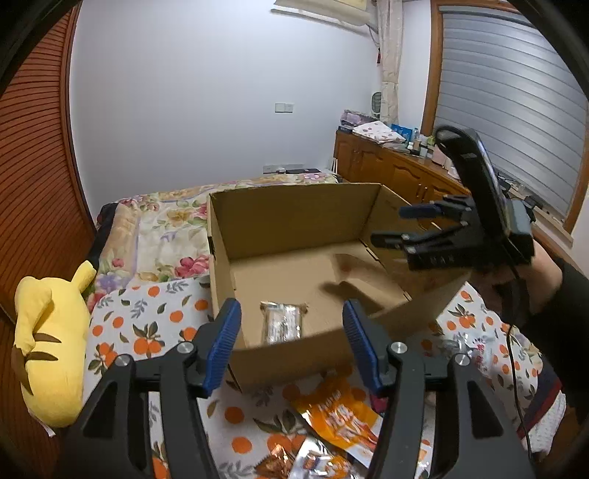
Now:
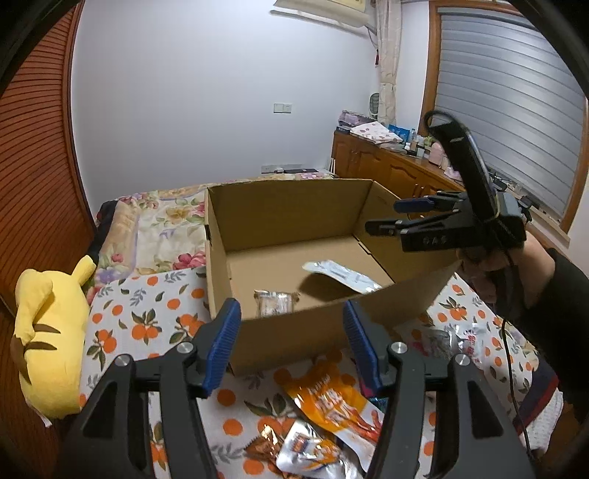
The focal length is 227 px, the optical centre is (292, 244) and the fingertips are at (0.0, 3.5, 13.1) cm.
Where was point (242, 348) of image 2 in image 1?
[249, 364]
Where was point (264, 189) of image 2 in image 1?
[268, 194]
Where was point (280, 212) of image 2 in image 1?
[285, 218]
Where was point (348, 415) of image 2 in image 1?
[359, 431]
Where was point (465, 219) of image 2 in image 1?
[473, 236]
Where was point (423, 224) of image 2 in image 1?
[430, 241]
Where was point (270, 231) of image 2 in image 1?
[275, 238]
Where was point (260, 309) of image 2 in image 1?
[267, 322]
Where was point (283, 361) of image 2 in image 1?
[292, 377]
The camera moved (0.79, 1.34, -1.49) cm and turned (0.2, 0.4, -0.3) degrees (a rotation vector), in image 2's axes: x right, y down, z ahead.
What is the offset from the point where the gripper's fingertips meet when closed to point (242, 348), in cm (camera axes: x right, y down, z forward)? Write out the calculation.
Match in image 1: (249, 364)
Lens distortion: too large to triangulate
Estimated depth ≈ 17.2 cm
Right of the camera ≈ -4.2 cm
Down from the camera ≈ 8.7 cm
Offset = (right, down, depth) − fingertips = (-4.2, 8.7, 17.2) − (0.0, 3.5, 13.1) = (-4.2, 5.2, 4.1) cm
Between the fingers? no
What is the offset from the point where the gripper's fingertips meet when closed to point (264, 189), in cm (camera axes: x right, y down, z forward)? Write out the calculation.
Match in image 1: (268, 194)
Lens distortion: small
With the camera's turn undone = (268, 194) rotated by (-0.2, -0.4, 0.3) degrees = (267, 195)
Shift in y = 195 − 189 = 6 px, too small to triangulate
Estimated depth ≈ 34.4 cm
Right of the camera ≈ -4.3 cm
Down from the camera ≈ -8.6 cm
Offset = (right, down, depth) − fingertips = (-4.3, -8.6, 34.4) − (0.0, 3.5, 13.1) = (-4.3, -12.1, 21.3) cm
Between the fingers? no
